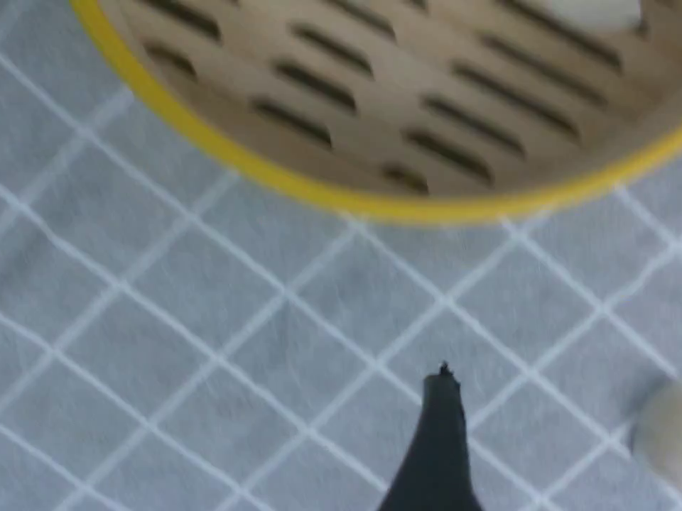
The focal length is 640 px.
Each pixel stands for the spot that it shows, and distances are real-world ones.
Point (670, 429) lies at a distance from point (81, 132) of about 248 millimeters.
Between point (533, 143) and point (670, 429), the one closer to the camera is point (533, 143).
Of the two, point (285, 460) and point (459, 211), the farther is point (285, 460).
